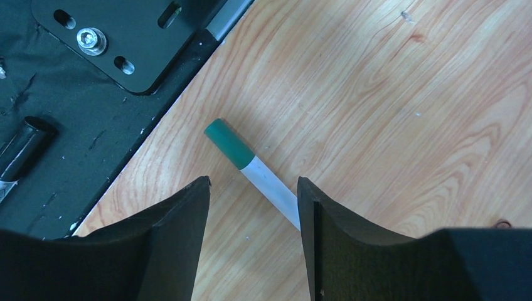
(1) right of the claw: the green-tipped white pen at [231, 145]?
Solution: no
(2) How far must I push the gripper forward so the fingertips line up with the green-tipped white pen? I need it in mm.
Solution: 18mm
